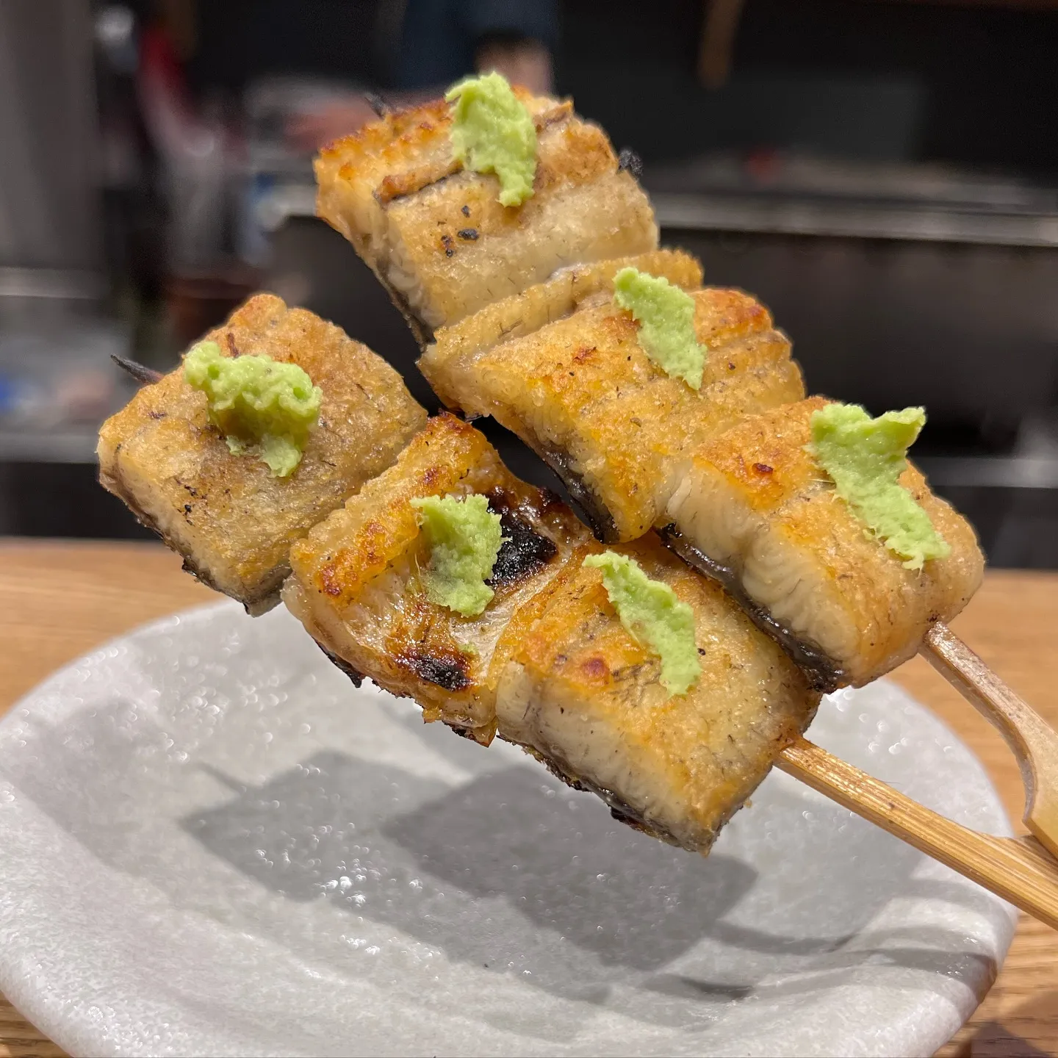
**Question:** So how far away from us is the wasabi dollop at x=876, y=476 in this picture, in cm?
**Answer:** 20

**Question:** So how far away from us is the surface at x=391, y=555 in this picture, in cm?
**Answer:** 20

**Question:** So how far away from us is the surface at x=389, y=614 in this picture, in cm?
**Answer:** 20

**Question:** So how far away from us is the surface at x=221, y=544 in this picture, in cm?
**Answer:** 20

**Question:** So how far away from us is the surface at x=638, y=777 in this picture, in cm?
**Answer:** 19

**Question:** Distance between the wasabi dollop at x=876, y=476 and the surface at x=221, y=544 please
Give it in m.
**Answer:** 0.09

